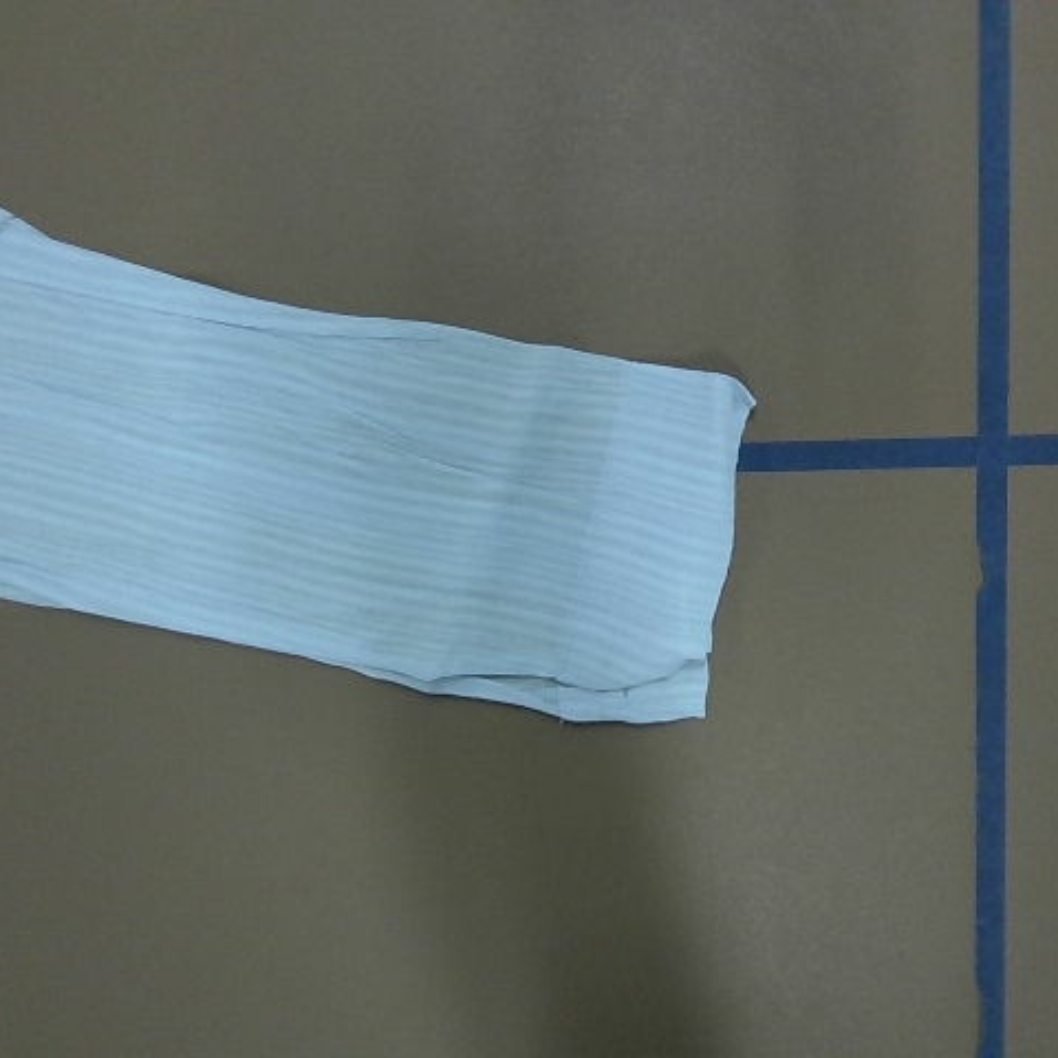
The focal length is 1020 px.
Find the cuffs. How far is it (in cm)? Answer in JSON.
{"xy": [668, 530], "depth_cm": 34.1}
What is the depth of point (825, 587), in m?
0.343
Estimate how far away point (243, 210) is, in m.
0.350
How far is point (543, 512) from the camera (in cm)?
34.6
